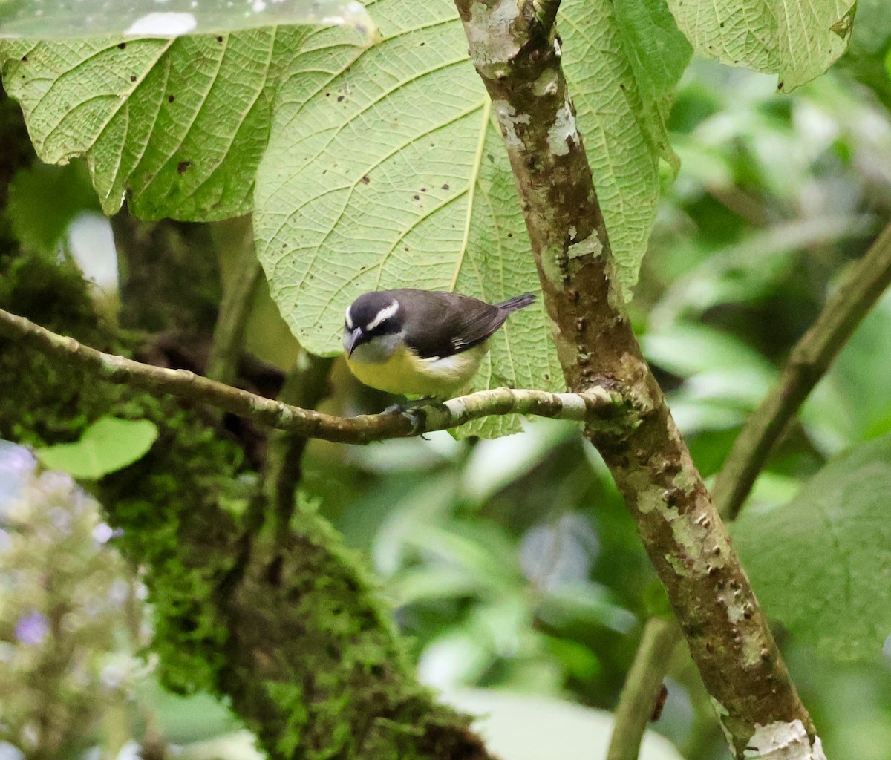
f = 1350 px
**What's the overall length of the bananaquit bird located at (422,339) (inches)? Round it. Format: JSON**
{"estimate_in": 4}

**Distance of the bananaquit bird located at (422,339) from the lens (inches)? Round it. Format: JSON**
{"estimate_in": 28}

